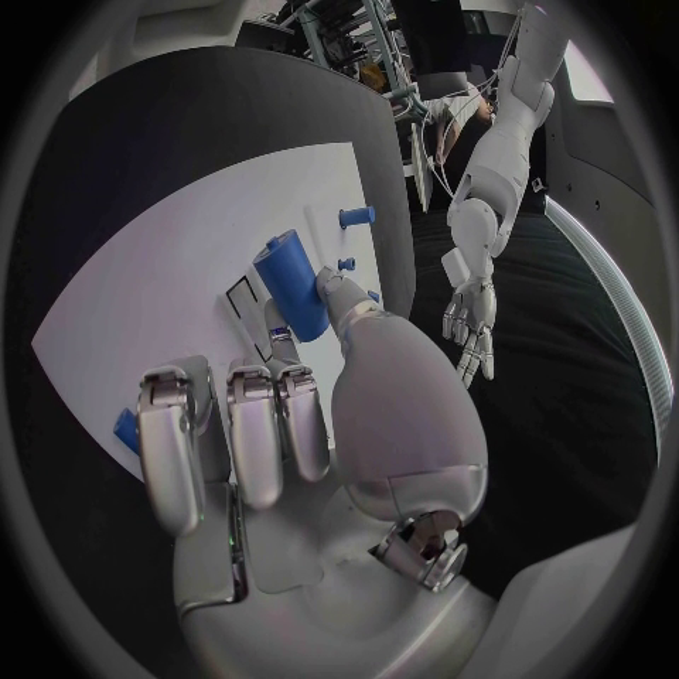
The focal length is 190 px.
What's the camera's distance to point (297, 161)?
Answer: ~166 mm.
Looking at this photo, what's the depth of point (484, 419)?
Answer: ~631 mm.
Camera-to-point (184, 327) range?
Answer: ~101 mm.
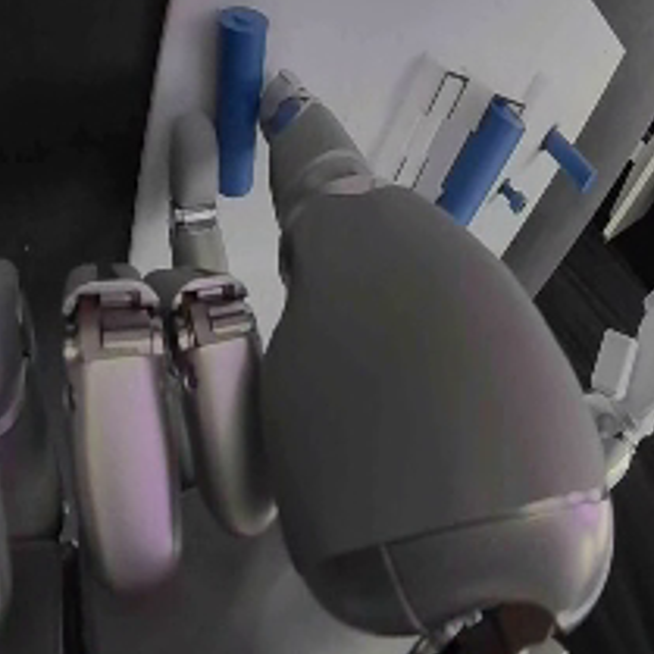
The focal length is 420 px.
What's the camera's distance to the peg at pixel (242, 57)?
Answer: ~103 mm.
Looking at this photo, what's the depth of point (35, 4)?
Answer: ~73 mm.
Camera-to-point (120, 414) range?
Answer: ~64 mm.
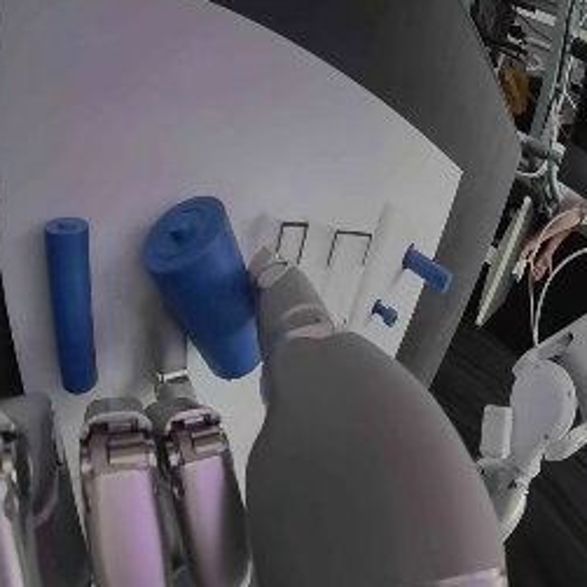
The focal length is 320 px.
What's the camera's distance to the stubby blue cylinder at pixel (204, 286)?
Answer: ~110 mm.
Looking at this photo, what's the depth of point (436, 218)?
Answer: ~318 mm.
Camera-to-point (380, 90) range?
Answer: ~187 mm.
